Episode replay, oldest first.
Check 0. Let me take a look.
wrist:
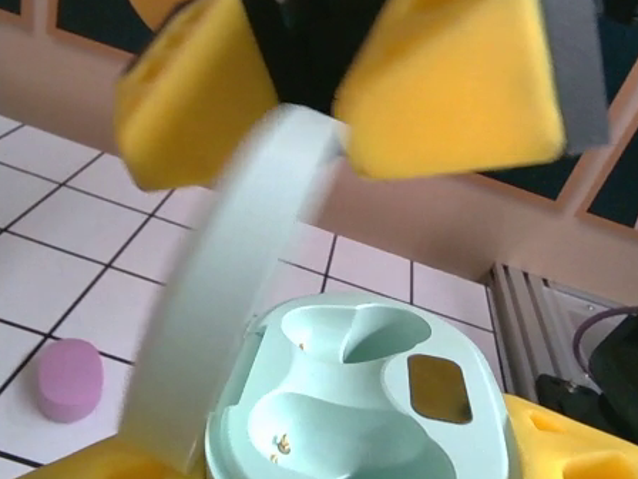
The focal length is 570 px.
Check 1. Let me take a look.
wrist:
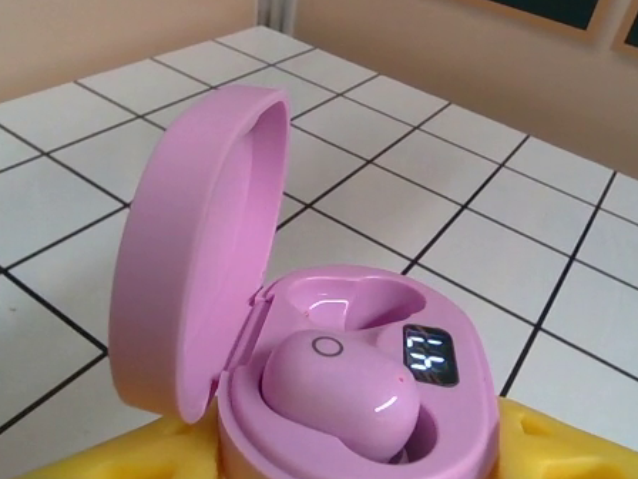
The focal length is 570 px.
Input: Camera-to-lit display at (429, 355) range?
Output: 8.7 centimeters
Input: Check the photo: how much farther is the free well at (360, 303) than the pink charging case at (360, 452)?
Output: 4.1 centimeters
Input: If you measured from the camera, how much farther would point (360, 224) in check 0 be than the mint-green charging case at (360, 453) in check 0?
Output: 69.0 centimeters
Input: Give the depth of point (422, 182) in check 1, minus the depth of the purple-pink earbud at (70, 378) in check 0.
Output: 12.8 centimeters
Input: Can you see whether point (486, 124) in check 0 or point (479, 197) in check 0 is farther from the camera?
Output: Point (479, 197) in check 0
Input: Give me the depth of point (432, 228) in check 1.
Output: 46.5 centimeters
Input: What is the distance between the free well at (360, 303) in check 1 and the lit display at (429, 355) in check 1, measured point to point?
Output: 2.5 centimeters
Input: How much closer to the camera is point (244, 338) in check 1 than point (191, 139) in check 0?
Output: 5.7 centimeters
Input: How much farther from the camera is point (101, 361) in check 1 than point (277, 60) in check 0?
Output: 15.8 centimeters
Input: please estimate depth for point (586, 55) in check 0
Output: 10.3 centimeters
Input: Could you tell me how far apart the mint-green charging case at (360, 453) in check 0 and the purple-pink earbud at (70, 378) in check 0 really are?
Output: 36.9 centimeters
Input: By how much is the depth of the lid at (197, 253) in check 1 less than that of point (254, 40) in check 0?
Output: 10.4 centimeters
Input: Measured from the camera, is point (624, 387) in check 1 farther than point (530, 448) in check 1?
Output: Yes
